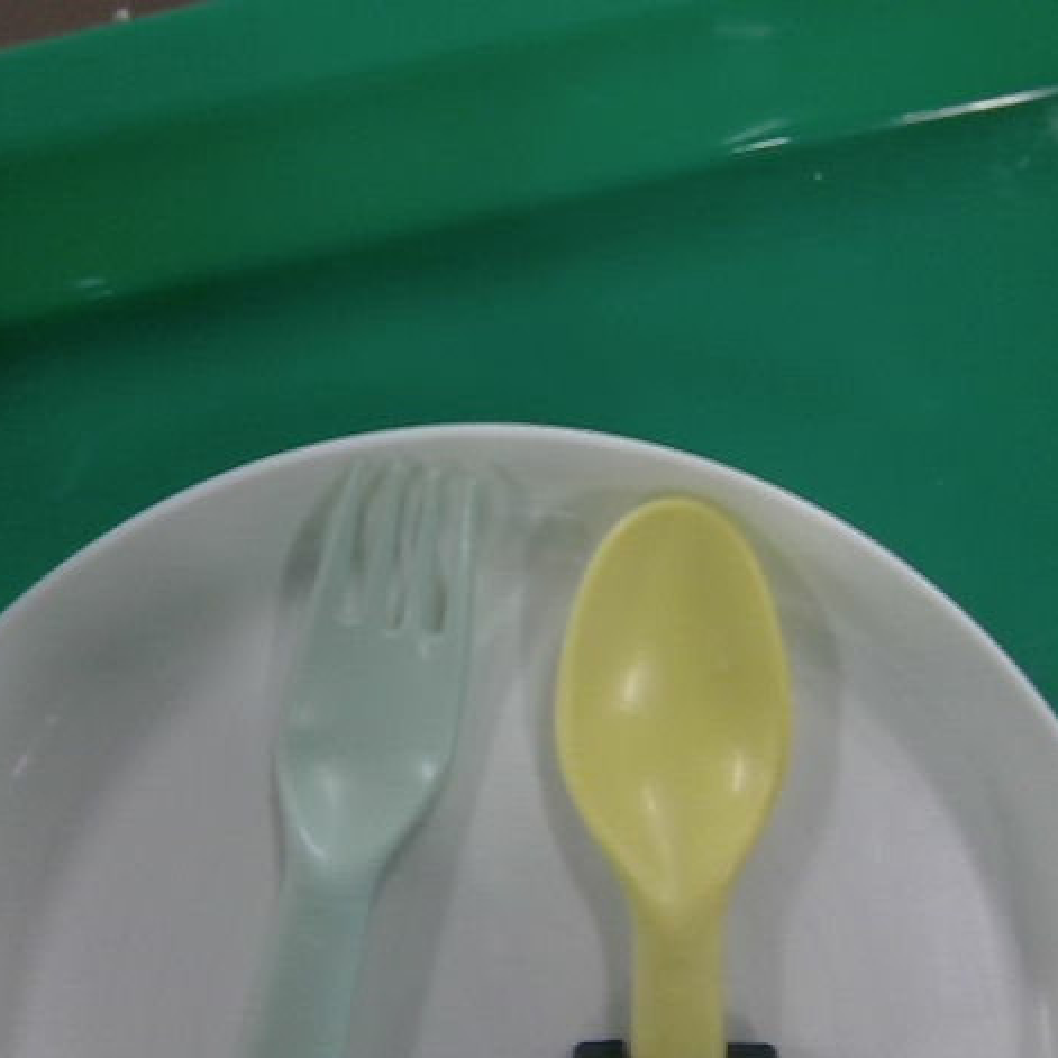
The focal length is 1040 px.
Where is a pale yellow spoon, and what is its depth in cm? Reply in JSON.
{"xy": [672, 717], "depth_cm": 14.6}
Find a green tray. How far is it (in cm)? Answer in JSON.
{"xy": [895, 295], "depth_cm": 16.3}
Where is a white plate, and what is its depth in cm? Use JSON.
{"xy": [106, 789], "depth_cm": 15.2}
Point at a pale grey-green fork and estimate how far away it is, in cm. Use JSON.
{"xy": [367, 742], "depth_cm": 14.7}
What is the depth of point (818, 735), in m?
0.15
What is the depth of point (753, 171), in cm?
16.2
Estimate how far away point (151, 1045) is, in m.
0.15
